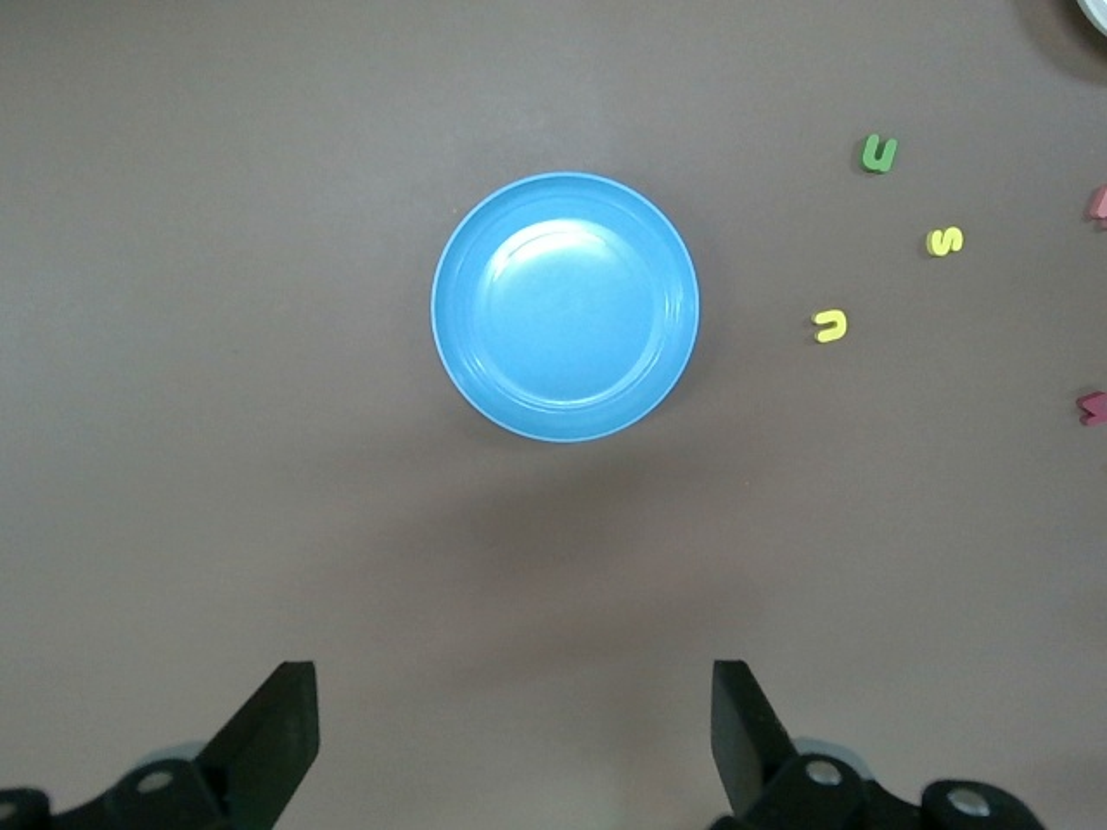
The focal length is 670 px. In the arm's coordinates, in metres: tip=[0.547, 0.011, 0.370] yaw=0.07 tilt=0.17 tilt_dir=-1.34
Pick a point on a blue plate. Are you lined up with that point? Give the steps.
Blue plate: pixel (566, 294)
Spot straight below the gripper: (531, 382)
Gap right in the picture ≈ 0.028 m
Gap up in the picture ≈ 0.066 m
Picture right, in the arm's axes = (cos(yaw), sin(yaw)) = (cos(0.07), sin(0.07)) = (0.998, 0.070)
Picture up, in the arm's axes = (-sin(yaw), cos(yaw)) = (-0.070, 0.998)
Move = gap right * picture right + gap up * picture up = 0.028 * (0.998, 0.070) + 0.066 * (-0.070, 0.998) = (0.023, 0.068) m
Goal = tip + move = (0.547, 0.011) + (0.023, 0.068) = (0.570, 0.079) m
Length of the move = sqrt(0.023^2 + 0.068^2) = 0.072 m
Lined up (within 0.02 m)? 0.072 >= 0.02, so no
